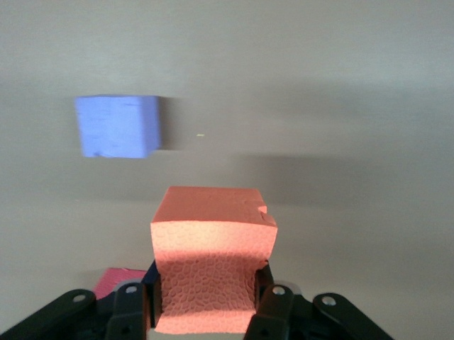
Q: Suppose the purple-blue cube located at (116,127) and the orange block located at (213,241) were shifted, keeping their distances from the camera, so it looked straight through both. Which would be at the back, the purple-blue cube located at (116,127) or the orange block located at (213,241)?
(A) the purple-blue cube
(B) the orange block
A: (A) the purple-blue cube
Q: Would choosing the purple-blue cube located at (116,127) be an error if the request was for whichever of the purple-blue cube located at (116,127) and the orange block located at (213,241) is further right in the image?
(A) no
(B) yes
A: (B) yes
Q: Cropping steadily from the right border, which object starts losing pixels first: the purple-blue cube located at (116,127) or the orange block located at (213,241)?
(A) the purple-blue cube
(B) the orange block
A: (B) the orange block
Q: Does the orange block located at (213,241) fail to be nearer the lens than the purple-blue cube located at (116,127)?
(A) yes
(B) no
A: (B) no
